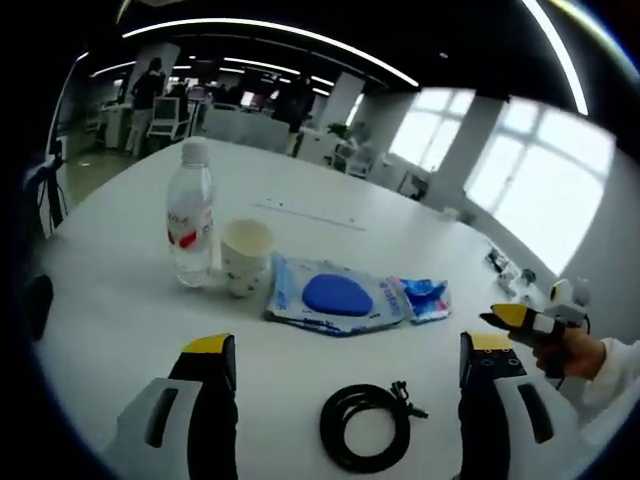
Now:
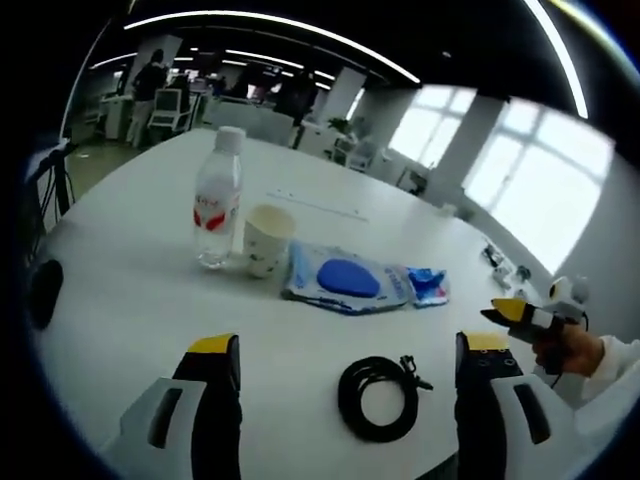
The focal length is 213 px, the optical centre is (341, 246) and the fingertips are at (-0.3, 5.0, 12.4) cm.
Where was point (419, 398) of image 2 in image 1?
[411, 426]
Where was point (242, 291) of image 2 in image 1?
[223, 311]
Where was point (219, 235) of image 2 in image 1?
[194, 253]
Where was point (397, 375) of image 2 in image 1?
[388, 402]
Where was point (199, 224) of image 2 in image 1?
[173, 242]
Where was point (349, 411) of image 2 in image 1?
[332, 442]
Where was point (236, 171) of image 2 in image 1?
[205, 185]
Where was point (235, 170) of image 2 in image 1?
[204, 184]
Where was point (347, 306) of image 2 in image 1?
[334, 327]
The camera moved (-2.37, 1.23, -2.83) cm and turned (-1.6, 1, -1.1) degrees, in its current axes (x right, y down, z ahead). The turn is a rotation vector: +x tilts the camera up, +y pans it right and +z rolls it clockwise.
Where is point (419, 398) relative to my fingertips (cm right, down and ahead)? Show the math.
Match in image 1: (411, 426)
Lens distortion: too large to triangulate
Depth by eye: about 21.1 cm
Right of the camera: about 10.2 cm
Down from the camera: about 19.9 cm
Offset = (right, down, depth) - fingertips = (10.2, 19.9, 21.1) - (-0.3, 5.0, 12.4) = (10.5, 14.9, 8.7) cm
Between the fingers? no
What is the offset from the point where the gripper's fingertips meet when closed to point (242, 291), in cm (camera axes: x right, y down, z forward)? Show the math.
Match in image 1: (223, 311)
Lens distortion: too large to triangulate
Depth by eye: about 24.5 cm
Right of the camera: about -12.5 cm
Down from the camera: about 5.7 cm
Offset = (right, down, depth) - fingertips = (-12.5, 5.7, 24.5) - (-0.3, 5.0, 12.4) = (-12.2, 0.7, 12.1) cm
Between the fingers? no
